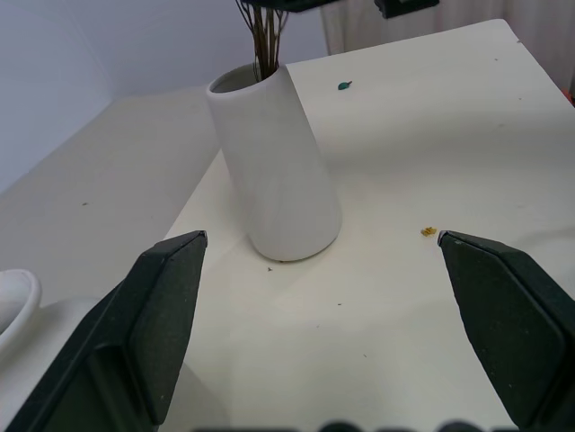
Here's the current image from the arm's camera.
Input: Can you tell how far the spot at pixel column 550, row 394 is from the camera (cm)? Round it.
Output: Around 6 cm.
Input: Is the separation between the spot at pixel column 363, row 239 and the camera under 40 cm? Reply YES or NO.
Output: YES
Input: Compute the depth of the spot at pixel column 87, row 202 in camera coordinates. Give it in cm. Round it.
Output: Around 44 cm.
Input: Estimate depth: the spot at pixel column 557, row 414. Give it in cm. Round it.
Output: The depth is 6 cm.
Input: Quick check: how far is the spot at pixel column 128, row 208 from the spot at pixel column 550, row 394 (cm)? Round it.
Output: They're about 41 cm apart.
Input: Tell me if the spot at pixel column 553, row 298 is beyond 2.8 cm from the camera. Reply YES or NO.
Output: YES
